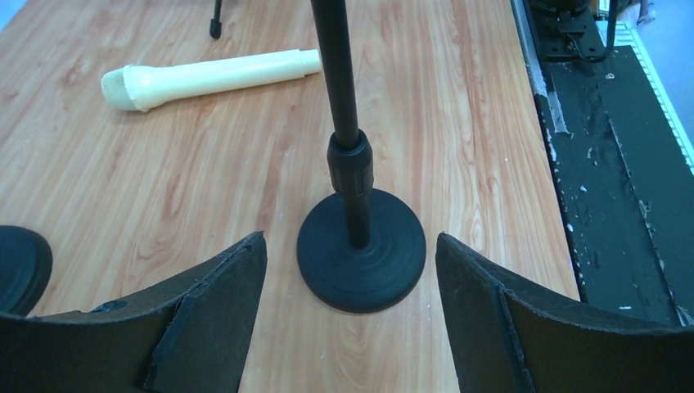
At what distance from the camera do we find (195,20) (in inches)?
18.85

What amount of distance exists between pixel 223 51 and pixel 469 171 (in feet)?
1.102

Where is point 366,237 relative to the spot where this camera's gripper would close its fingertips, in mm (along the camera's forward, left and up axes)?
(124, -11, -12)

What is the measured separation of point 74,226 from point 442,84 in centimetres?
40.1

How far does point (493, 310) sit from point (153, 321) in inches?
3.05

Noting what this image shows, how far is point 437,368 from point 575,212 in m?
0.182

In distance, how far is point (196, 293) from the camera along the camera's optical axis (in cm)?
8.3

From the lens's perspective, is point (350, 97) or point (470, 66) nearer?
point (350, 97)

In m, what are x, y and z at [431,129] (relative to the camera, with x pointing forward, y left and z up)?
(0.364, -0.081, 0.072)

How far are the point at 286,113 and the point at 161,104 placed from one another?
5.60 inches

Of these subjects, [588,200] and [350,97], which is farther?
[588,200]

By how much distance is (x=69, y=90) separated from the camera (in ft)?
1.397

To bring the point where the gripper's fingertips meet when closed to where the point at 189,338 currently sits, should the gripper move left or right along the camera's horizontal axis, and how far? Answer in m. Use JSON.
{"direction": "left", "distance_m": 0.035}

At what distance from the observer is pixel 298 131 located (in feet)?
1.225

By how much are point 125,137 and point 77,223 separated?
10.5cm

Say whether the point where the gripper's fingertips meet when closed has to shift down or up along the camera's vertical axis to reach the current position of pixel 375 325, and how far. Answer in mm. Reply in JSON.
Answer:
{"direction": "down", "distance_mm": 80}

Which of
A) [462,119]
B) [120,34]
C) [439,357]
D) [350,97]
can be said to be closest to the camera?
[350,97]

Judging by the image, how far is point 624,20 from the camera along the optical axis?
42.1 centimetres

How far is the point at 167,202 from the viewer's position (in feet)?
1.116

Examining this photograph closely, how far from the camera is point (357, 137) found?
172mm

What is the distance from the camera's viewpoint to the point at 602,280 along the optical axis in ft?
0.915

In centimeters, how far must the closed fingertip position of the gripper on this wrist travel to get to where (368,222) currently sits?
10.4

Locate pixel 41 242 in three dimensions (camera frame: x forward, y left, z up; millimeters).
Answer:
(319, 285, -39)

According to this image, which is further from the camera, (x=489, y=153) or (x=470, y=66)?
(x=470, y=66)

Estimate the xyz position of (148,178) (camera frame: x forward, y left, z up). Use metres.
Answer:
(0.355, 0.207, 0.021)

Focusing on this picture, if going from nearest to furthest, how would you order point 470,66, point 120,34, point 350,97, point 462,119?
point 350,97
point 462,119
point 470,66
point 120,34

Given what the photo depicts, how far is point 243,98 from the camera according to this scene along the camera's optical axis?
1.317ft
